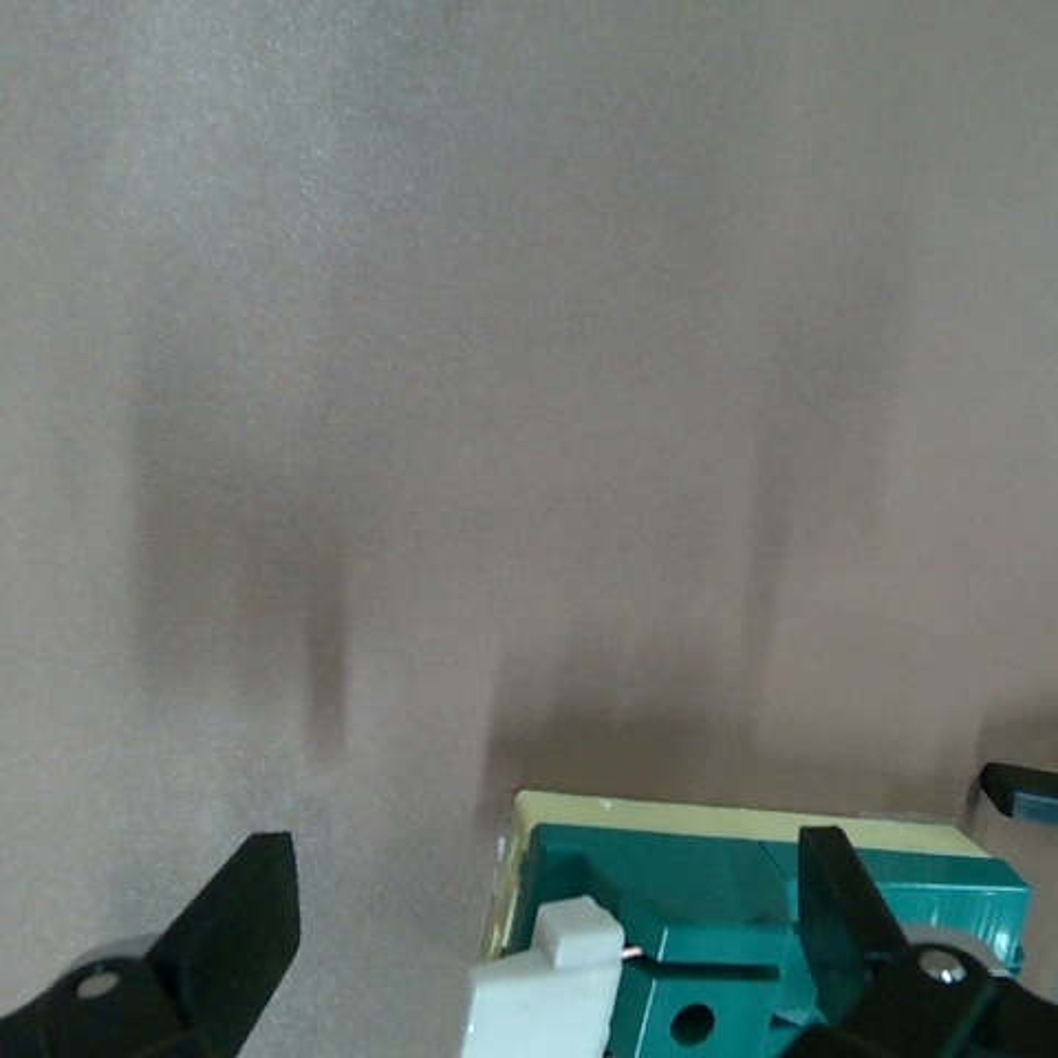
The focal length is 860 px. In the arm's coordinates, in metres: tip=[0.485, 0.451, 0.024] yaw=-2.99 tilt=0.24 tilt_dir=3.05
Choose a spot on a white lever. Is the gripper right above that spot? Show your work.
White lever: at (545, 979)
Where the gripper would land: (537, 812)
Error right in the picture ≈ -0.004 m
Error up in the picture ≈ -0.013 m
Picture right, in the arm's axes = (cos(yaw), sin(yaw)) = (cos(-2.99), sin(-2.99)) = (-0.989, -0.151)
Picture up, in the arm's axes = (-sin(yaw), cos(yaw)) = (0.151, -0.989)
Move = error right × picture right + error up × picture up = -0.004 × (-0.989, -0.151) + (-0.013) × (0.151, -0.989) = (0.002, 0.013) m
Target = tip + move = (0.485, 0.451) + (0.002, 0.013) = (0.487, 0.464) m
Length of the move = √(0.002² + 0.013²) = 0.013 m
Lined up (within 0.02 m)? 0.013 < 0.02, so yes
